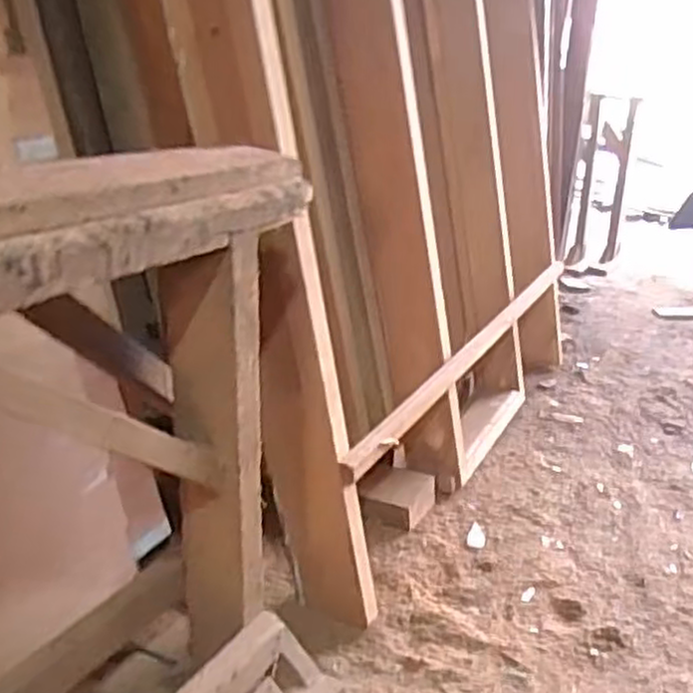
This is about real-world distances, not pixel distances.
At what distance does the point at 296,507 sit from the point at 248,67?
0.63 m

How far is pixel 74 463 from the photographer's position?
3.737 ft

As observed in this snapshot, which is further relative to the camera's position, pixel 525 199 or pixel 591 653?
pixel 525 199

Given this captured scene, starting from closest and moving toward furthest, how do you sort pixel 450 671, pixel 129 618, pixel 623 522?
1. pixel 129 618
2. pixel 450 671
3. pixel 623 522

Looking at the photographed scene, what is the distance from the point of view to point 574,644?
1214mm

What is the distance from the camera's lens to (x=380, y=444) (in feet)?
3.87

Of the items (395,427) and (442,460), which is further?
(442,460)

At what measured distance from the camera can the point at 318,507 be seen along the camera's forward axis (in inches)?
45.92

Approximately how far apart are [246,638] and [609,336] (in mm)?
1959

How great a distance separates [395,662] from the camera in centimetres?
117.2

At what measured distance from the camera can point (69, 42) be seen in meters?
1.37

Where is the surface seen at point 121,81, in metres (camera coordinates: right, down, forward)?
(-0.355, -0.432, 1.357)

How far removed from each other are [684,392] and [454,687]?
4.577 feet

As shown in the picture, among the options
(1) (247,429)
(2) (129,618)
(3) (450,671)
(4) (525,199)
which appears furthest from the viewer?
(4) (525,199)

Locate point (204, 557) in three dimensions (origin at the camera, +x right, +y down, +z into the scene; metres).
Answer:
(-0.168, 0.262, 0.943)

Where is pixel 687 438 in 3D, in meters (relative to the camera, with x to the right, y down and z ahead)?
(0.938, 0.253, 1.907)

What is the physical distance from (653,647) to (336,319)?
2.691 ft

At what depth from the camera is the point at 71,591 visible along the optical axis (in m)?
1.17

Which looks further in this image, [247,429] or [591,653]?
[591,653]

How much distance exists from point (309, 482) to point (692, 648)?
0.73 meters

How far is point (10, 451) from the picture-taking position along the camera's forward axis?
1.04 metres

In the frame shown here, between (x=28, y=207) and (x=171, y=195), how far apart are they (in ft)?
0.43

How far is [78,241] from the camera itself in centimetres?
59.9
